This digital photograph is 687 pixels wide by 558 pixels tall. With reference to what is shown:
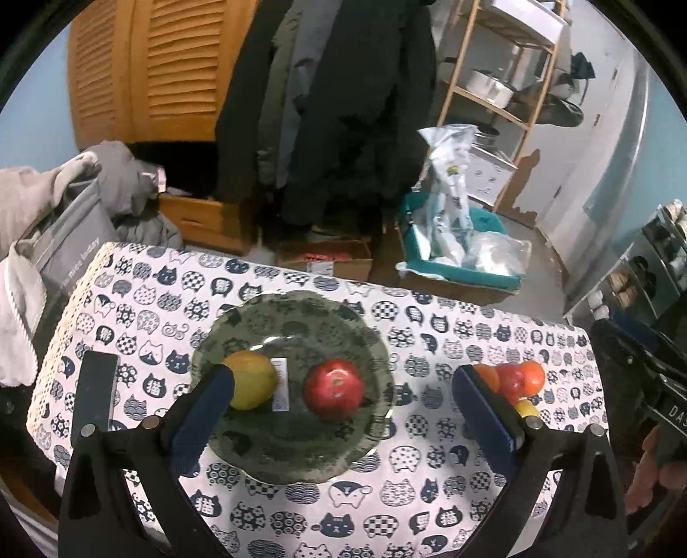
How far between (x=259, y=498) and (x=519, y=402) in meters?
0.393

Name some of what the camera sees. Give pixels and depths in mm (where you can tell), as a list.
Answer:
- bench [429, 506]: 227 mm
- ruffled glass plate [296, 309]
- louvred wooden cabinet [141, 64]
- red apple [335, 388]: 275 mm
- yellow-green lemon [253, 377]: 266 mm

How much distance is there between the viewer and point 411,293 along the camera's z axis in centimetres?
42.6

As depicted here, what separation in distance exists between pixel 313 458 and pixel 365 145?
62.4cm

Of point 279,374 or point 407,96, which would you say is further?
point 407,96

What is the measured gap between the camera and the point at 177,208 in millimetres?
732

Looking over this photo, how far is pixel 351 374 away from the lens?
288mm

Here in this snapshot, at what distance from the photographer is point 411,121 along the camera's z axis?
1.546 ft

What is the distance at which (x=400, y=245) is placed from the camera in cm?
61.2

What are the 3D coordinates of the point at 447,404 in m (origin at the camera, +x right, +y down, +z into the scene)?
(0.154, 0.167, 0.334)

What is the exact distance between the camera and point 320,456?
0.901 feet

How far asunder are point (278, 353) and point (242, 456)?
0.496 ft

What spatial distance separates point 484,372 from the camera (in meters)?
0.323

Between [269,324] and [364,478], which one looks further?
[269,324]

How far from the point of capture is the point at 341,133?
1.422 feet

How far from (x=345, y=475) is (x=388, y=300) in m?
0.264

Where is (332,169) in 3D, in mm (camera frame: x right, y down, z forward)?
(-18, -250, 512)
